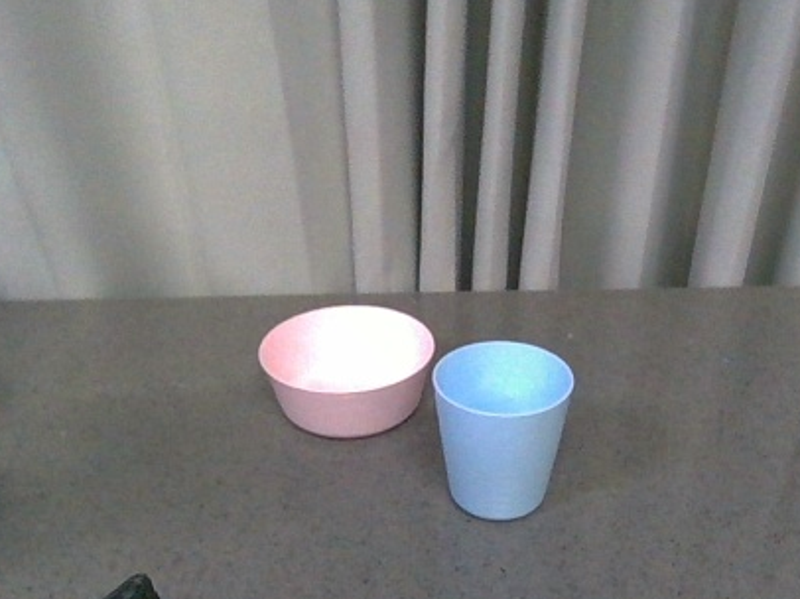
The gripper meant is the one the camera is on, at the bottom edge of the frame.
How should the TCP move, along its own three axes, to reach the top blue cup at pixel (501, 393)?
1.6 in to the right; 6.0 in down; 13.3 in forward
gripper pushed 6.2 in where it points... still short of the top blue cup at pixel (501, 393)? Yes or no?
yes
